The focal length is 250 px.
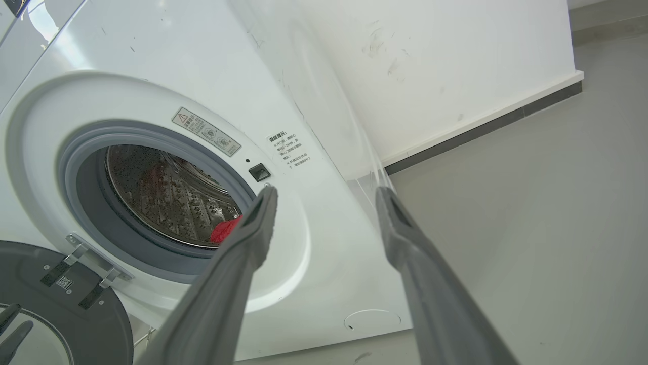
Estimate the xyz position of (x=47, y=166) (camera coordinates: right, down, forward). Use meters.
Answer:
(-0.413, -0.018, 0.354)

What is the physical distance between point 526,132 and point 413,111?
355 mm

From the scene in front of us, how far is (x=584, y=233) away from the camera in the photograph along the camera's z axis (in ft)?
1.57

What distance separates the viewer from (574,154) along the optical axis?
2.031 feet

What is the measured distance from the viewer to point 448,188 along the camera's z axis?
779 millimetres

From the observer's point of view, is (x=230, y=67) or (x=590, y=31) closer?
(x=230, y=67)

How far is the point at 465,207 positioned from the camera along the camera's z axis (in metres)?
0.69

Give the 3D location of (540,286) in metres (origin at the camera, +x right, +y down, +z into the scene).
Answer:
(0.421, 0.207, 0.460)

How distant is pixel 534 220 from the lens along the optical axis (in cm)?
55.9

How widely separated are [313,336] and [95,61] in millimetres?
608

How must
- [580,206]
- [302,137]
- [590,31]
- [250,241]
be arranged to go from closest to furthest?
[250,241] < [302,137] < [580,206] < [590,31]

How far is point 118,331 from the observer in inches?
18.16

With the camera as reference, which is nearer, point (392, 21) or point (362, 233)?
point (362, 233)

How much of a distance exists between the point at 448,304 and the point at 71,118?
1.456ft

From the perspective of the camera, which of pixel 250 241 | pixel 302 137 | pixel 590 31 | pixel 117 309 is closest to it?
pixel 250 241

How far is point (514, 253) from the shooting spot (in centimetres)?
53.1

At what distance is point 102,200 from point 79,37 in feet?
1.05

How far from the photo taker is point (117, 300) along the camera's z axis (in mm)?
477

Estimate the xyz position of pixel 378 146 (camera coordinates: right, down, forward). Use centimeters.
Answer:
(21.1, -12.0, 92.8)

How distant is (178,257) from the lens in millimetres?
522

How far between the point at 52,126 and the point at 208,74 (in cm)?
25.7

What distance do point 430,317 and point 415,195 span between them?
82.0 cm

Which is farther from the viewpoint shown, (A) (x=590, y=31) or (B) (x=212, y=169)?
(A) (x=590, y=31)
